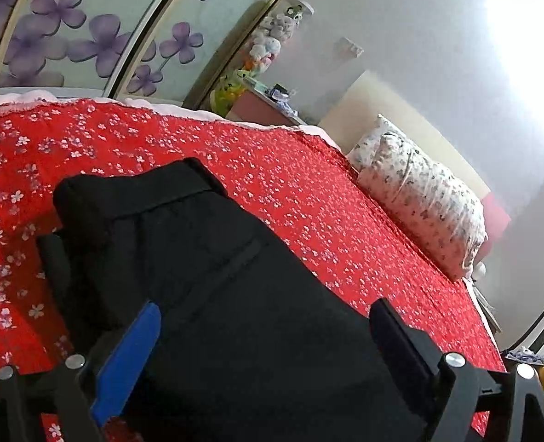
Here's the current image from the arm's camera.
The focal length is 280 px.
What's the as-the-crow-flies distance from the bed at (313, 212) to the pillow at (423, 198)? (in meters) Answer: 0.791 m
camera to the spot at pixel (169, 130) distance pls
(in meters) Answer: 0.366 m
Estimate the distance between the camera and the spot at pixel (52, 364). (in meters) Answer: 0.097 m
